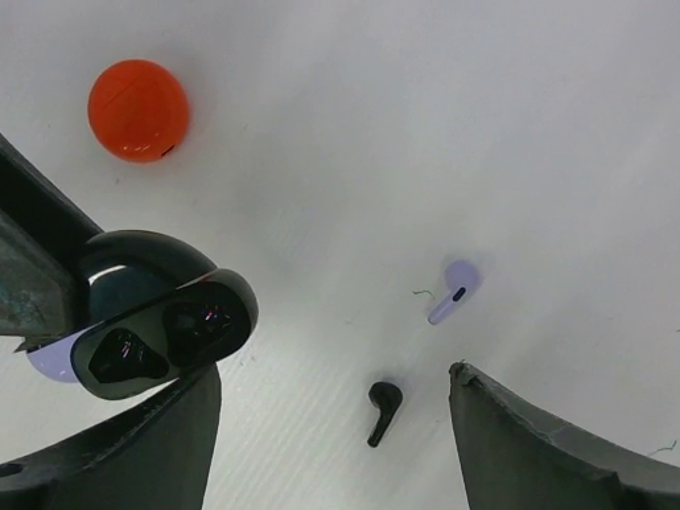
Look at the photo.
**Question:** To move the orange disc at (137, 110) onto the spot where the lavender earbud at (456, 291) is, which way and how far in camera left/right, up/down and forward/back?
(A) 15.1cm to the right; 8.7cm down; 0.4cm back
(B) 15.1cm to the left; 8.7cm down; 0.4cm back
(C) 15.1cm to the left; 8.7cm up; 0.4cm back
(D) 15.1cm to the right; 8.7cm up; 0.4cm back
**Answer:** A

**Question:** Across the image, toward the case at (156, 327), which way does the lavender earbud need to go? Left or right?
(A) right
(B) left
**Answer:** B

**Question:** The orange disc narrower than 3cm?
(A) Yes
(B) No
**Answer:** B

